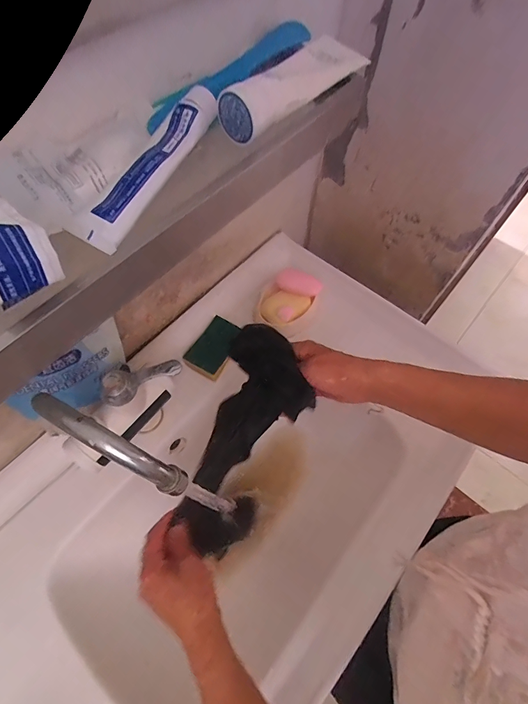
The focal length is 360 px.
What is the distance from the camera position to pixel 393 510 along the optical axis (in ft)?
2.151

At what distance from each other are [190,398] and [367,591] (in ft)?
1.484

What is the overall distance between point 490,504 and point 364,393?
3.517 ft

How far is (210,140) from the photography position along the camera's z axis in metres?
0.316

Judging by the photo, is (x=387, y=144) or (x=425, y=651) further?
(x=387, y=144)

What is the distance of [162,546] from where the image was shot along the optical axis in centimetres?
40.8

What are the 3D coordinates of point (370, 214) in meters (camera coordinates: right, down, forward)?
(0.187, -0.242, 0.632)

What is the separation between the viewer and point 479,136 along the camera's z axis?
45.6 cm

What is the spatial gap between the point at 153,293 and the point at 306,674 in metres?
0.621

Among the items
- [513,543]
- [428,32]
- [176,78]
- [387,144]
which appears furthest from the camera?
[387,144]

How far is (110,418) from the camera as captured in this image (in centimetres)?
46.4

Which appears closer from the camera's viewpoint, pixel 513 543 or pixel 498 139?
pixel 513 543

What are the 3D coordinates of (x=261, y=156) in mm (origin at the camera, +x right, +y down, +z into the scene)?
(-3, -177, 324)

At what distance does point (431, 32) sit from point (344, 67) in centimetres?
13.1

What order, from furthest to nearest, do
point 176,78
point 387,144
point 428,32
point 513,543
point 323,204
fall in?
1. point 323,204
2. point 387,144
3. point 428,32
4. point 176,78
5. point 513,543

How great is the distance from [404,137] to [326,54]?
0.685ft

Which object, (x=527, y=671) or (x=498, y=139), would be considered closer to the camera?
(x=527, y=671)

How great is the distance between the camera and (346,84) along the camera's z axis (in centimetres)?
35.6

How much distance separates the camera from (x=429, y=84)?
428mm

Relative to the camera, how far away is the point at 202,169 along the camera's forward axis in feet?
1.021

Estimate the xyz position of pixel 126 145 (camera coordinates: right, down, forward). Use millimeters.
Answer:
(-115, -173, 301)

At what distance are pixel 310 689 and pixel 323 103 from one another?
30.39 inches

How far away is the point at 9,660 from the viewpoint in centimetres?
43.7
